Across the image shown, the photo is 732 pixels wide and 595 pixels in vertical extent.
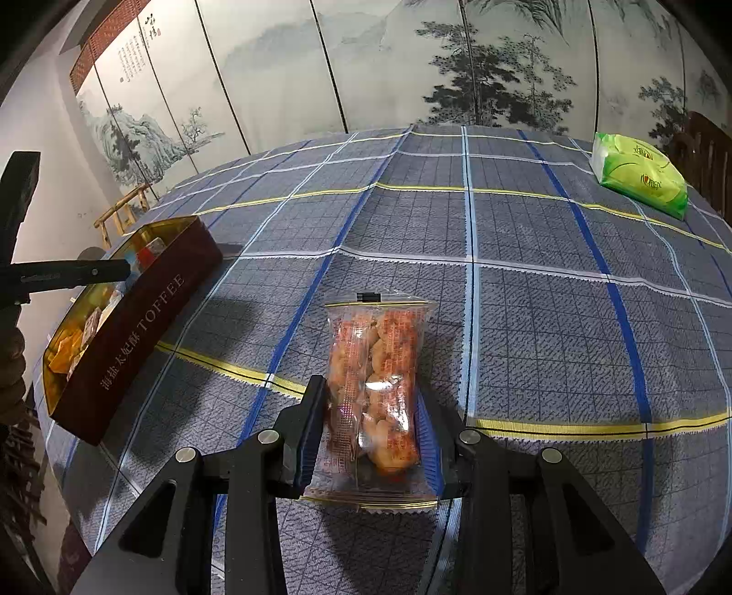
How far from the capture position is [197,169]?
125.3 cm

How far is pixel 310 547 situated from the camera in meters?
0.09

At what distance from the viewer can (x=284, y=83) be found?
79.8 cm

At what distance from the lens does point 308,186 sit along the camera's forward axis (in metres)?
0.32

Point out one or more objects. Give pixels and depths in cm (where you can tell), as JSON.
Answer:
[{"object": "table", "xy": [549, 321], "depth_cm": 13.5}, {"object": "painted folding screen", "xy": [320, 69], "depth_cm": 73.5}, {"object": "green tissue pack", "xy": [641, 179]}]

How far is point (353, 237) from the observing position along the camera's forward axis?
220mm

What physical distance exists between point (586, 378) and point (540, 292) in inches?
2.40

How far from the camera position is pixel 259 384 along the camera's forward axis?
0.15 metres

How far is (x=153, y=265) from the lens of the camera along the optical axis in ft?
0.59

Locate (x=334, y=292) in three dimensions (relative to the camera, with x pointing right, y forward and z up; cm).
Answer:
(-2.2, 18.3, 1.2)

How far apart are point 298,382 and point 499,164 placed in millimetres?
315

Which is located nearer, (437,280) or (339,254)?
(437,280)

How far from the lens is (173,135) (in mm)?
1076

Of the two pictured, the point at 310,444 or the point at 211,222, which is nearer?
the point at 310,444

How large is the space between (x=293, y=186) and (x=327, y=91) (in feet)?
2.63

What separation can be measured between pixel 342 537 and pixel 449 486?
0.06 metres

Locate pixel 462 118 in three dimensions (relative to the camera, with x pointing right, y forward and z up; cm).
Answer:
(32.7, 76.5, 65.8)

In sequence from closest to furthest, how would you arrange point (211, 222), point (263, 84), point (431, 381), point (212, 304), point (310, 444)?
point (310, 444) < point (431, 381) < point (212, 304) < point (211, 222) < point (263, 84)
